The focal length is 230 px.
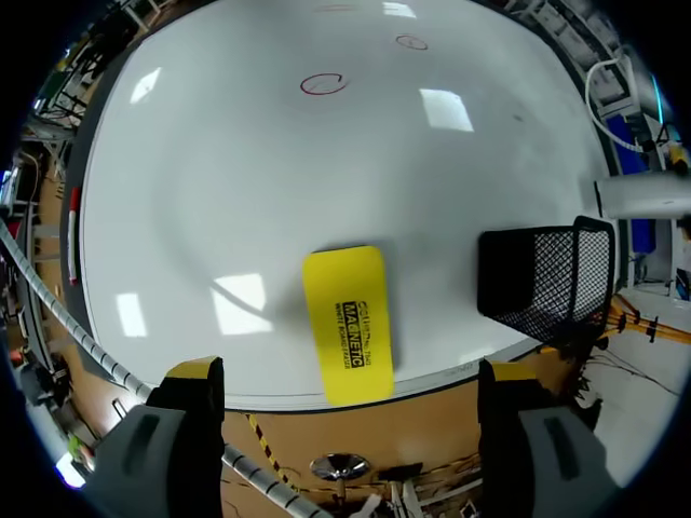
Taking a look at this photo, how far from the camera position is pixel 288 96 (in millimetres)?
148

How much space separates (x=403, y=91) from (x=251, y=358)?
0.26 metres

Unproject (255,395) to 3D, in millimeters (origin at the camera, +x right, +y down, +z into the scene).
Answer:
(-83, 114, 161)

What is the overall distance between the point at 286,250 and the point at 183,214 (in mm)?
99

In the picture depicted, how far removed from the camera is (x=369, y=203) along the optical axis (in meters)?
0.16

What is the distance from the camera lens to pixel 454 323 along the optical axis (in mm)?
170

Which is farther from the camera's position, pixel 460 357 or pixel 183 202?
pixel 460 357

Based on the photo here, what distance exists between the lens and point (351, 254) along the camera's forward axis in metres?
0.14

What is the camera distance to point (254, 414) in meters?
0.17

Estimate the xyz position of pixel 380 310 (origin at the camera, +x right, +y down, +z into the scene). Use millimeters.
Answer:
(18, 28, 138)

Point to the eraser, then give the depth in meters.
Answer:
[348,322], 0.137 meters

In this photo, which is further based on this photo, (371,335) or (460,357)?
(460,357)

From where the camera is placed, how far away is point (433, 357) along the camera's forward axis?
171mm

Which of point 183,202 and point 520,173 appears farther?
point 520,173

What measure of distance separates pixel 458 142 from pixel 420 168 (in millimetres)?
50

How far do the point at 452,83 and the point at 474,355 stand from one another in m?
0.27

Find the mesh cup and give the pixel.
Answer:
[545,275]

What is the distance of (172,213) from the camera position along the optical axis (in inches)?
5.74

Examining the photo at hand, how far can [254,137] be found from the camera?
14.9 centimetres
